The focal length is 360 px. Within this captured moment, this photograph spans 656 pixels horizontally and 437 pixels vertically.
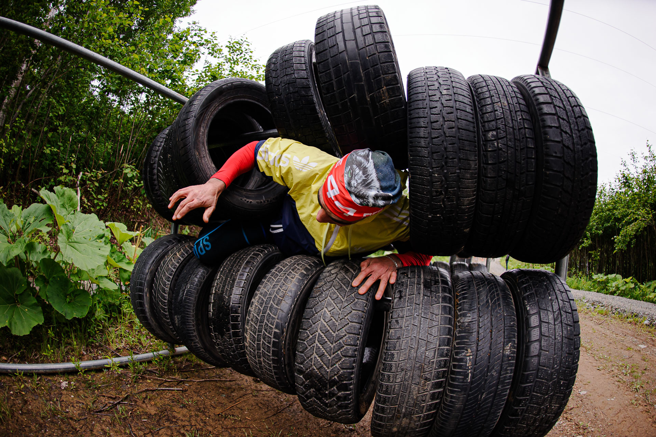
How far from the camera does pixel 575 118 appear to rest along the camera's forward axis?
59.3 inches

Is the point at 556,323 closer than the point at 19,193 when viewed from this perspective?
Yes

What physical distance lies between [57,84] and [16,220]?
3.97 metres

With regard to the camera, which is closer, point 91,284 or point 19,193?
point 91,284

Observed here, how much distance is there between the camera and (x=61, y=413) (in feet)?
7.11

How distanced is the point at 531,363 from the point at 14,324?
3191mm

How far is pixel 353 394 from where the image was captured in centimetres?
154

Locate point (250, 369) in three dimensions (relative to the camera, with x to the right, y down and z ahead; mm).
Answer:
(-441, 858, 2051)

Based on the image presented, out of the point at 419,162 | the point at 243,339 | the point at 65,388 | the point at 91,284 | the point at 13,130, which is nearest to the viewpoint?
the point at 419,162

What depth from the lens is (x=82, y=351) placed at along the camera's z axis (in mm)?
2916

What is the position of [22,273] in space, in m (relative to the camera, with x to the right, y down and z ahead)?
(-2.39, 0.43, 2.83)

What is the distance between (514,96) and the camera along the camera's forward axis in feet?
5.23

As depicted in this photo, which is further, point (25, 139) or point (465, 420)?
point (25, 139)

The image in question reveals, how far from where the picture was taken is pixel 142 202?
6.40 metres

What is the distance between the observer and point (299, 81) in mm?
1942

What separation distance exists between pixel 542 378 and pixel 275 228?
151cm

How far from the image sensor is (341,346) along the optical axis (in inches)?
60.2

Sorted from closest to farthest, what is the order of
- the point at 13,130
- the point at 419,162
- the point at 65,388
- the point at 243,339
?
the point at 419,162
the point at 243,339
the point at 65,388
the point at 13,130

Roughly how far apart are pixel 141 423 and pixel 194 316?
0.75 meters

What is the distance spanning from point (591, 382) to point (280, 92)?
329 centimetres

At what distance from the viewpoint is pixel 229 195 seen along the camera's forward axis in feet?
6.64

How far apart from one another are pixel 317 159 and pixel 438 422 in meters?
1.29

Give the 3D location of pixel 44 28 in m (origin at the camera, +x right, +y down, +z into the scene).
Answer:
(-4.27, -2.86, 5.44)
